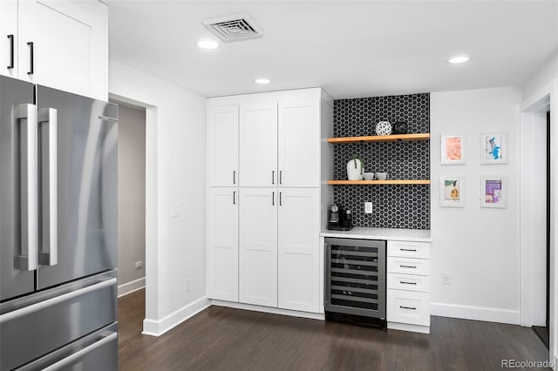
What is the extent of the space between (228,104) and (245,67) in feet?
3.44

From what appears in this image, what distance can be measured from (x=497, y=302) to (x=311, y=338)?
198 centimetres

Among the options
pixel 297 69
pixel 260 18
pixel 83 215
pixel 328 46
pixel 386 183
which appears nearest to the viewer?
pixel 83 215

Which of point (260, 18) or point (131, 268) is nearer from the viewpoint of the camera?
point (260, 18)

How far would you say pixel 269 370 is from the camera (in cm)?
286

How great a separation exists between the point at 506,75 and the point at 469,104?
0.58 meters

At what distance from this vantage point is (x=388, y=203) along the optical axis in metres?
4.25

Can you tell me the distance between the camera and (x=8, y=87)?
4.77 ft

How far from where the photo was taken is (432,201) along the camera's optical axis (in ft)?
13.4

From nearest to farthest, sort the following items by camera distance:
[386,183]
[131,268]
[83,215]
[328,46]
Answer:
[83,215] < [328,46] < [386,183] < [131,268]

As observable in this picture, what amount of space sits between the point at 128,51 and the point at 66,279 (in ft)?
5.88

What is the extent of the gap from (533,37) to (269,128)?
7.78 ft

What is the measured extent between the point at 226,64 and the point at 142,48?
0.67m

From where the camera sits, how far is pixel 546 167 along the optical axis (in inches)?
143

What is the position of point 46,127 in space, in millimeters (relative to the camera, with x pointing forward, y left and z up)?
(1553, 951, 237)

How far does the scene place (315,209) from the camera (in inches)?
152

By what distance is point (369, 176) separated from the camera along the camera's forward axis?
4.16 meters

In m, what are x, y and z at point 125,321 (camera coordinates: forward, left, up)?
(3.84, 1.55, -1.38)

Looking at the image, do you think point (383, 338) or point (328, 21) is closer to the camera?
point (328, 21)

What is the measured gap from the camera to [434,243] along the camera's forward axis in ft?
13.4

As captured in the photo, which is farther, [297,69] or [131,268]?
[131,268]

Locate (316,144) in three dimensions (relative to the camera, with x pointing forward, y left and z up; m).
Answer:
(3.85, -0.39, 0.42)

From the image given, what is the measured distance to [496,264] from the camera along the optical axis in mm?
3863
